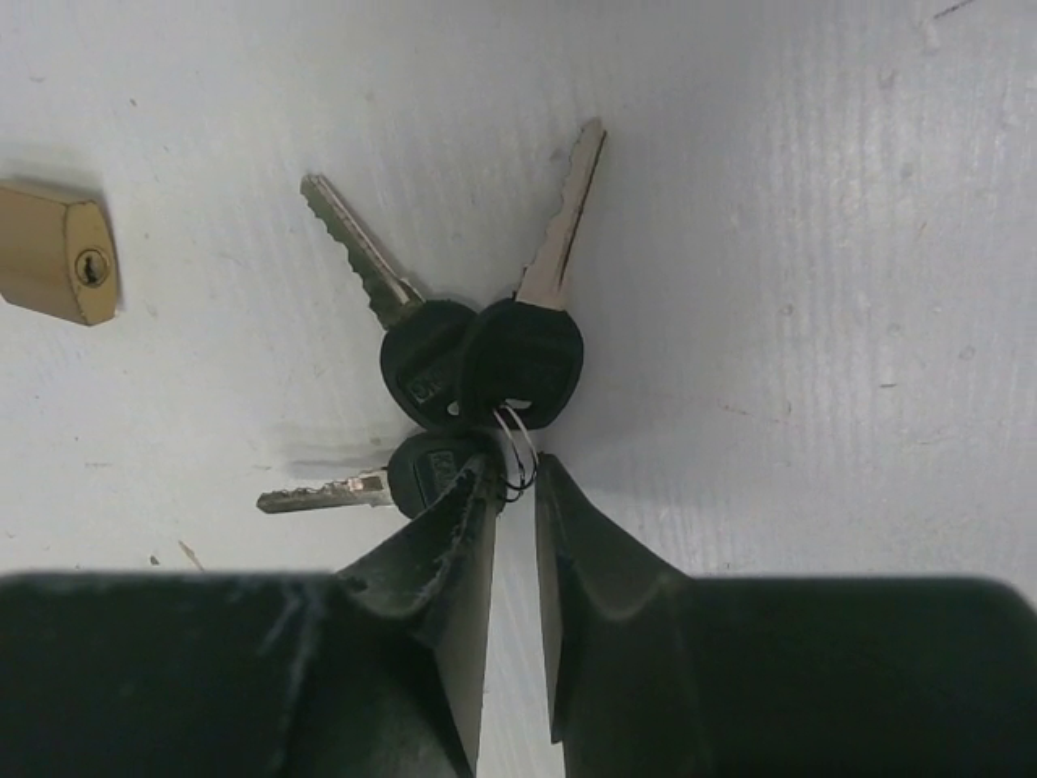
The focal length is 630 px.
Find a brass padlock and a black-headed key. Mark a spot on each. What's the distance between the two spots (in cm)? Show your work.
Brass padlock: at (59, 271), depth ~ 14.6 cm
Black-headed key: at (426, 462), depth ~ 15.0 cm
Difference in the image plane ~ 9.7 cm
Depth difference = 15.0 - 14.6 = 0.4 cm
Straight-line distance = sqrt(difference in the image plane**2 + depth difference**2) = sqrt(9.7**2 + 0.4**2) = 9.7 cm
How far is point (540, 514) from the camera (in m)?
0.128
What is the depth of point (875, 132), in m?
0.108
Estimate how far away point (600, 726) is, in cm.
6.0
